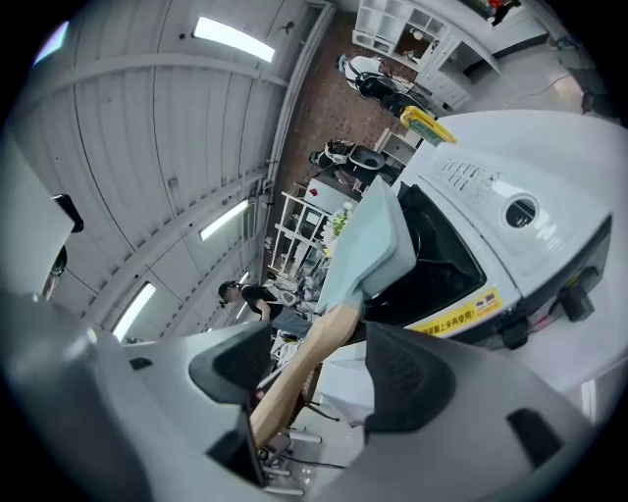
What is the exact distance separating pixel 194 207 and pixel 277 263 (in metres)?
2.957

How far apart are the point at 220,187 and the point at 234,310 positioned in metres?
3.780

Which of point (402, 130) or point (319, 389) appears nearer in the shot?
point (319, 389)

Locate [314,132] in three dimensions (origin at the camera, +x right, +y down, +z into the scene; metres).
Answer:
(-0.074, -2.464, 2.523)

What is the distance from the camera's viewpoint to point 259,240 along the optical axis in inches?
183.51

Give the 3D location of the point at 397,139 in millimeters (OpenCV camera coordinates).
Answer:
(1293, -1853, 1879)

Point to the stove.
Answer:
[491, 225]

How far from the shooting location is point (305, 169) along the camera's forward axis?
10.273 feet

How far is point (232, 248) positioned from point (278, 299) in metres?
3.190

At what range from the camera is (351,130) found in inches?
90.36

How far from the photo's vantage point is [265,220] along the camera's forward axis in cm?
451.0

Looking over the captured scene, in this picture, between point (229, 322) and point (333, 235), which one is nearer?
point (333, 235)

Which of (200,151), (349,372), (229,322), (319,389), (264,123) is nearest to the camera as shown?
(349,372)

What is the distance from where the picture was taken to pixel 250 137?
7.590 feet

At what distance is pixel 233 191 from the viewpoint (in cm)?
248.8

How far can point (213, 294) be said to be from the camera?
368.7 cm

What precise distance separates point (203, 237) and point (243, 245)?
202.7cm

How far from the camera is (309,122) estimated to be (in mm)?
2397
